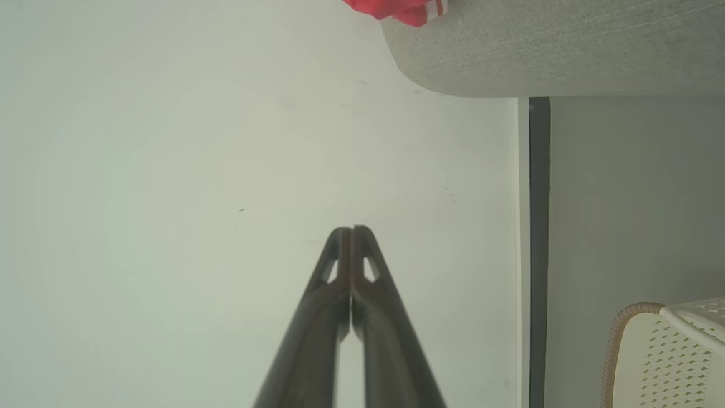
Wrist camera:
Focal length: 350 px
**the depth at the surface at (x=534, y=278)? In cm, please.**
70.4 centimetres from the camera.

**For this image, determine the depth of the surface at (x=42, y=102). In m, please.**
Close to 0.516 metres.

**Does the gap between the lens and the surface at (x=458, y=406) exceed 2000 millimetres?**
Nope.

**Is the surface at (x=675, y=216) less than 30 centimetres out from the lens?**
Nope.

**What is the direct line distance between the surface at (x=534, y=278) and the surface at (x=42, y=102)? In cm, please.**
89.9 centimetres or so.

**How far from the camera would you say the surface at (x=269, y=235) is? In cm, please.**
Depth: 61.3 centimetres.

